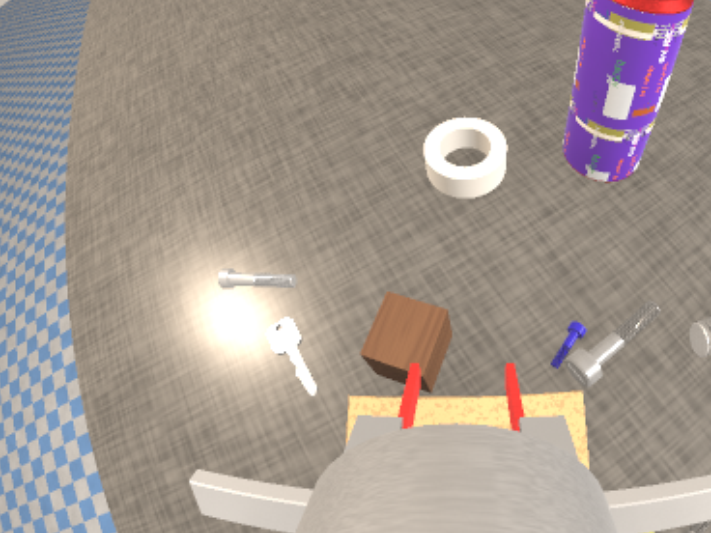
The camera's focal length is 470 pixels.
1. When you look at this photo, can you tell me which of the two, the can located at (623, 64) or the surface at (418, 223), is positioned farther away from the camera that took it?
The surface at (418, 223)
2. i need the depth for the block located at (408, 340)
No need to be exact.
Approx. 21 cm
3. is the bolt located at (568, 342) behind the key located at (288, 346) depth-wise
No
